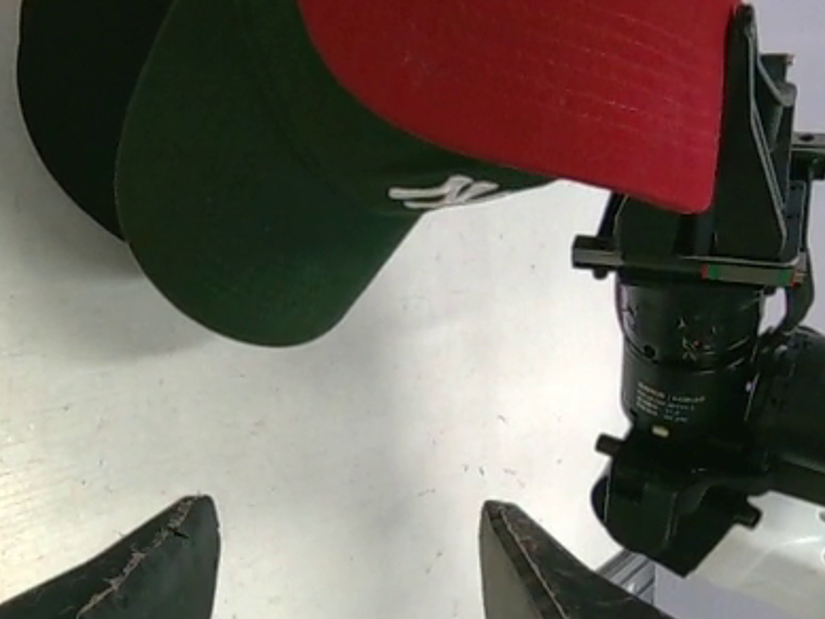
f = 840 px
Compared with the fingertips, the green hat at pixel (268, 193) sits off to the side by 3.2 cm to the left.
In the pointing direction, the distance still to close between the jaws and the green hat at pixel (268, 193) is 15.3 cm.
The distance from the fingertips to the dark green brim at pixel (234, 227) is 16.7 cm.
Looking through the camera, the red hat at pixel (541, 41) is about 18.7 cm away.
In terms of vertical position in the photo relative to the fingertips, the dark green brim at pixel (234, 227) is further up.
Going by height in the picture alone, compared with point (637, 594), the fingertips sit higher.
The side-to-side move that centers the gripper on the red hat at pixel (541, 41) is 4.2 cm to the right.
